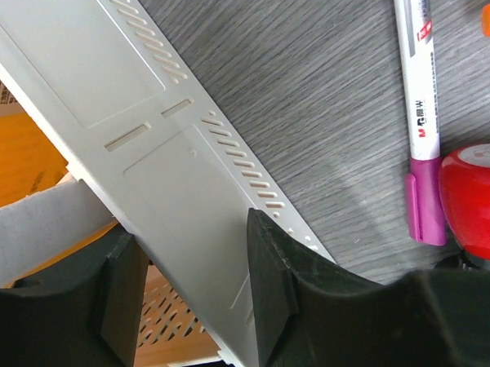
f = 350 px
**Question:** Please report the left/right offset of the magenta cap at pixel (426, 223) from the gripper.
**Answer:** Around 9.7 cm to the right.

